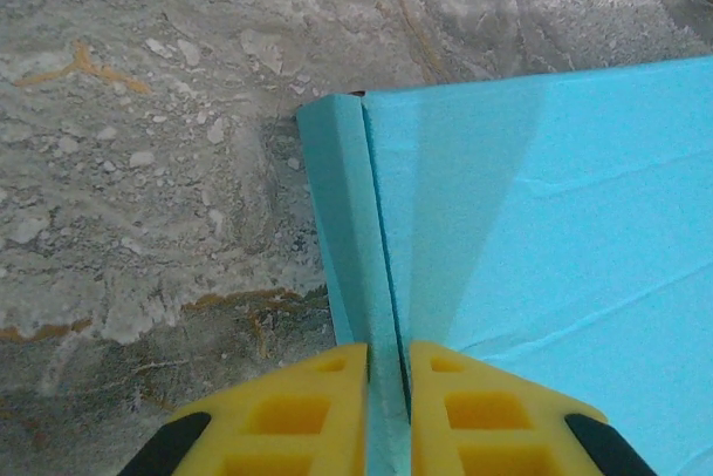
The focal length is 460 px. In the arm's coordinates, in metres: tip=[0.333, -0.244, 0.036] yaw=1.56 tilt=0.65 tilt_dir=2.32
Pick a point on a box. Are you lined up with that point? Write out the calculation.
Box: pixel (561, 218)
Where the gripper would land, going straight down: (385, 368)
Error right in the picture ~ 0.046 m
Error up in the picture ~ 0.029 m
Picture right, in the arm's axes = (cos(yaw), sin(yaw)) = (cos(1.56), sin(1.56)) = (0.011, 1.000)
Picture up, in the arm's axes = (-sin(yaw), cos(yaw)) = (-1.000, 0.011)
Move = error right * picture right + error up * picture up = 0.046 * (0.011, 1.000) + 0.029 * (-1.000, 0.011) = (-0.028, 0.046) m
Target = tip + move = (0.333, -0.244) + (-0.028, 0.046) = (0.305, -0.198) m
Length of the move = sqrt((-0.028)**2 + 0.046**2) = 0.054 m
Lined up (within 0.02 m)? 0.054 >= 0.02, so no
